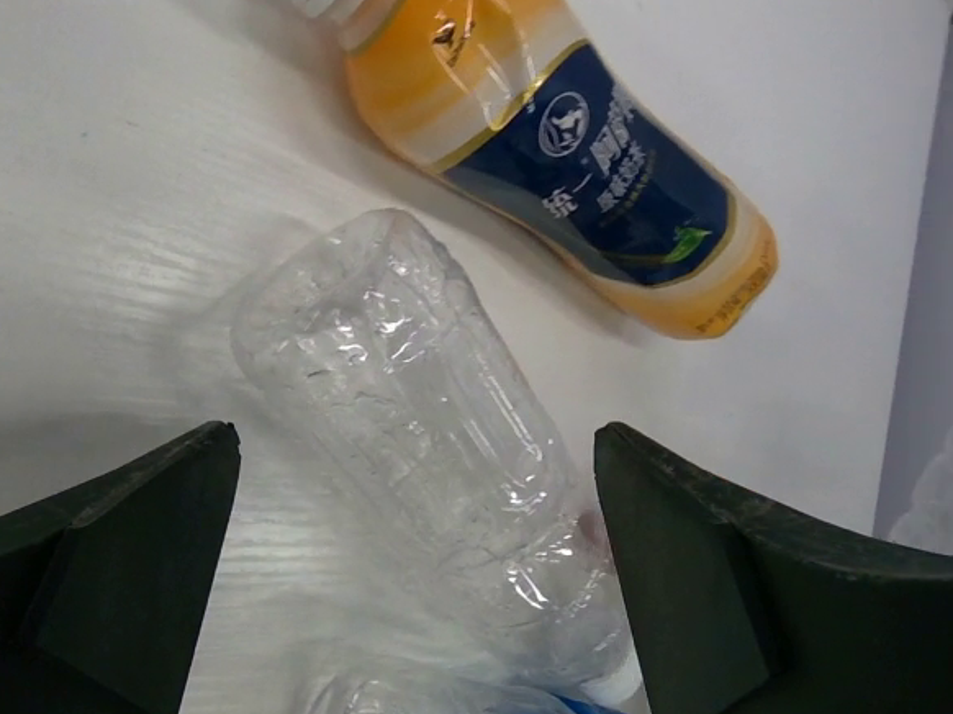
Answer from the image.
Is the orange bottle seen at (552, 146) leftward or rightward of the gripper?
right
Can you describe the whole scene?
Several plastic bottles lie on a pale surface, seen from a gripper's camera. A crinkled clear bottle is in the middle, with an orange bottle with a dark blue label above it and another clear plastic item at the bottom edge. Two dark gripper fingers reach in from the lower corners.
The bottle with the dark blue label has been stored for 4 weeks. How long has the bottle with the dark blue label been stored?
It has been stored for 4 weeks.
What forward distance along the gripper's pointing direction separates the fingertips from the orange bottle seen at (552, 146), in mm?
74
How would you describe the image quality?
Slightly soft and grainy, with bright reflections
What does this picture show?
A dark two-fingered gripper is positioned over plastic bottles lying on a white surface.
